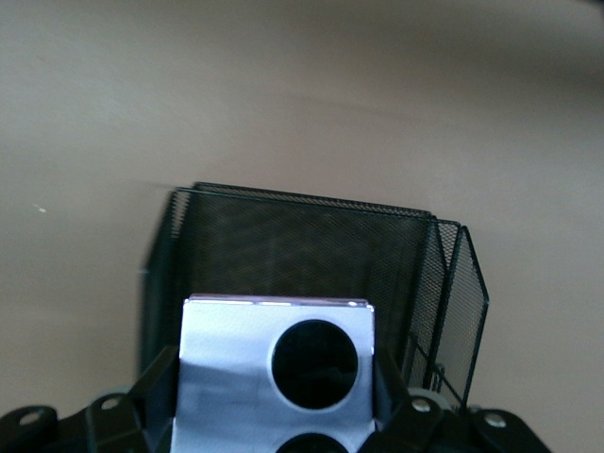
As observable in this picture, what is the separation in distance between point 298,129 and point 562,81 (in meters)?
0.272

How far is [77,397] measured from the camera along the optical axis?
0.375 metres

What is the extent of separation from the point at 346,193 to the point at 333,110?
3.18 inches

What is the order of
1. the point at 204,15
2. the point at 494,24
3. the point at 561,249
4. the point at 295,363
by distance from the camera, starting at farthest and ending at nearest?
the point at 561,249 → the point at 494,24 → the point at 204,15 → the point at 295,363

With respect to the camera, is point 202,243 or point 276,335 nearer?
point 276,335

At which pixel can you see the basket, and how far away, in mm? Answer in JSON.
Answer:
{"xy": [311, 246], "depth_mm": 368}

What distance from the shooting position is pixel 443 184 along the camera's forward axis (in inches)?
14.66

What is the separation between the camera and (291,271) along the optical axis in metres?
0.371

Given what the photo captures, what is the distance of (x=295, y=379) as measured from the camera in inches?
5.48

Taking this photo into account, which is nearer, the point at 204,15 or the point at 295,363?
the point at 295,363

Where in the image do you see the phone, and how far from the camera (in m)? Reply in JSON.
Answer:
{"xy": [237, 364], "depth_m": 0.141}

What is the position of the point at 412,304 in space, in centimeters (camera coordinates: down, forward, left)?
(8.2, 39.2, -11.7)

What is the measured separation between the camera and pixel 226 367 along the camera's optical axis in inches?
5.57

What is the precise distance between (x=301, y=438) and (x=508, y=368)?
0.380 m

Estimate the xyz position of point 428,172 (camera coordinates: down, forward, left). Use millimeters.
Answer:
(-56, 369, -126)

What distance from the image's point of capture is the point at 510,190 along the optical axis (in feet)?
1.249

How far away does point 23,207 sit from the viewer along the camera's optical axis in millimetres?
337

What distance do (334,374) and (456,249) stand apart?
0.215m

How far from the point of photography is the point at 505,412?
0.101m
